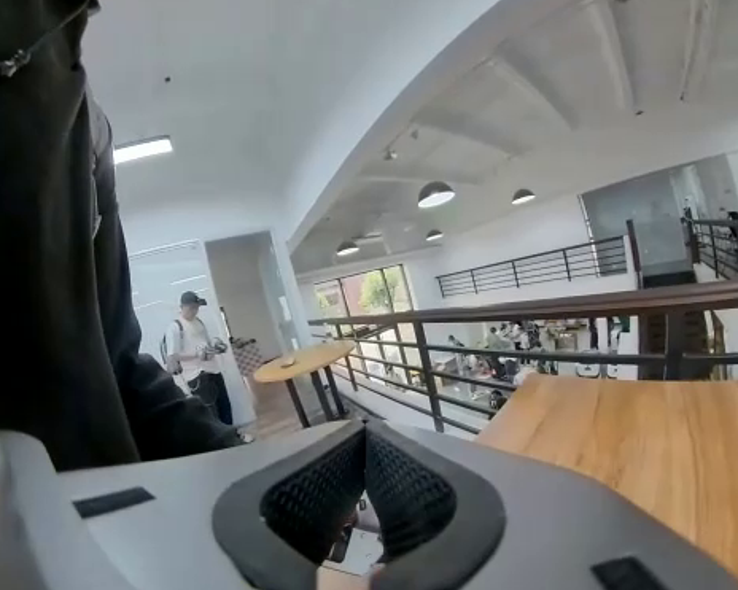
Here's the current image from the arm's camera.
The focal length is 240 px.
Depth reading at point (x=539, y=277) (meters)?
about 4.92 meters

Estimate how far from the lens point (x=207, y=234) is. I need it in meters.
about 2.45 meters

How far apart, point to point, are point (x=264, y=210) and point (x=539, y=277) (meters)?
about 5.70 meters

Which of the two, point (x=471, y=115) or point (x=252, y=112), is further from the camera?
point (x=471, y=115)

